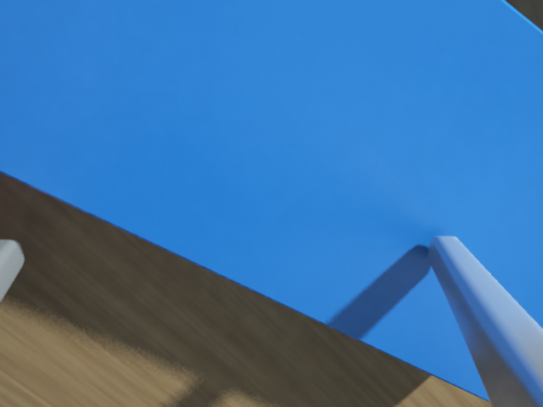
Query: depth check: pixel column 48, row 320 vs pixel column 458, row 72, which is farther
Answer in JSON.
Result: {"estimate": "pixel column 48, row 320"}
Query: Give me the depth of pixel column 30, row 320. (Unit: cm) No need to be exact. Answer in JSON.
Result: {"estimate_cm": 16}
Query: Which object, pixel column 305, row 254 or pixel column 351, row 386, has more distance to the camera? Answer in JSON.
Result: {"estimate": "pixel column 351, row 386"}
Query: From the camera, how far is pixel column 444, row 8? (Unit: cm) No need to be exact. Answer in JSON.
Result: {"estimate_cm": 12}
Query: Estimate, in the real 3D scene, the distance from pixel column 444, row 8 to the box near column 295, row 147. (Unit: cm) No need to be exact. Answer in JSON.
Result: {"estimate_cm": 5}
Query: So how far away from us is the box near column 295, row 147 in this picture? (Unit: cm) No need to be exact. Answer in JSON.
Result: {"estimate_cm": 13}
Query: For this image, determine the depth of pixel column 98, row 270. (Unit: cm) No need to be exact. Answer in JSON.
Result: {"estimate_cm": 15}
